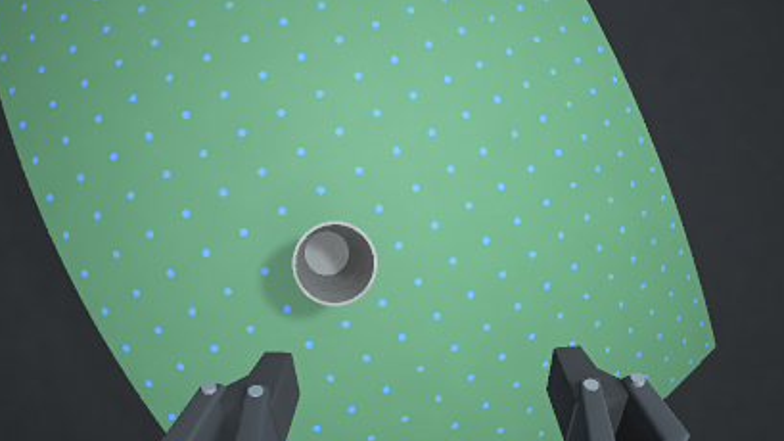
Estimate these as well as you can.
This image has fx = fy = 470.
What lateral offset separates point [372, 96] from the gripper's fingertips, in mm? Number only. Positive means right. -52
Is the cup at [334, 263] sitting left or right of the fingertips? left
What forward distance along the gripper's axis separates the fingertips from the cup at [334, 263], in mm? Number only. 336
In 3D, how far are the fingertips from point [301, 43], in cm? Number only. 44.5
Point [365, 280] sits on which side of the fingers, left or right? left
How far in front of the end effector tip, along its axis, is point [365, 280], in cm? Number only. 26.8
